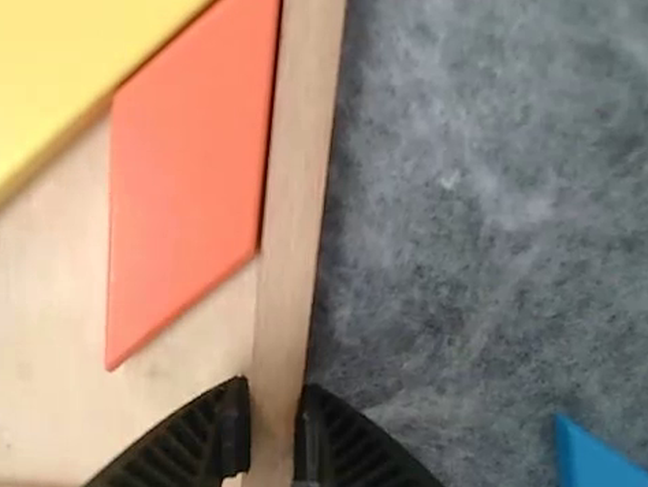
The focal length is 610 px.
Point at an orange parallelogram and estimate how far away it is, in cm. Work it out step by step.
Pixel: (192, 115)
Edges: (111, 164), (263, 178)
Apparent span = √((263 - 111)² + (178 - 164)²) = 153 px
True span ≈ 2.7 cm
Distance from the camera = focal length · true span / apparent span = 610 · 2.7 / 153 = 10.8 cm
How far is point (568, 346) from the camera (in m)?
0.13
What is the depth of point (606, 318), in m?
0.12
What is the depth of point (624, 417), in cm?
13.2
